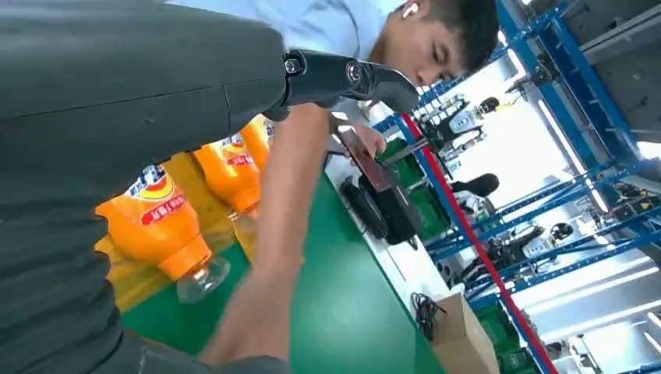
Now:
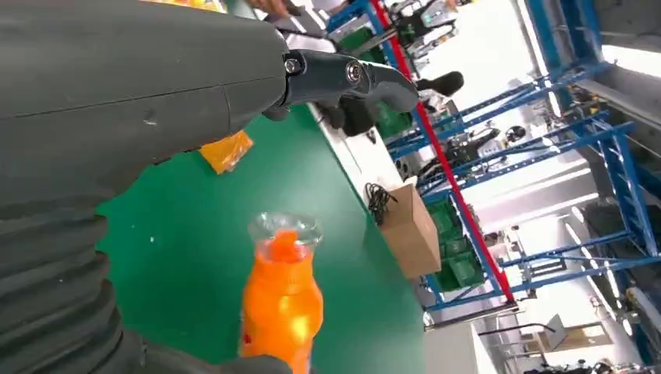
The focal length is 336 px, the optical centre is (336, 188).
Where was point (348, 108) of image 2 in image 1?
[389, 218]
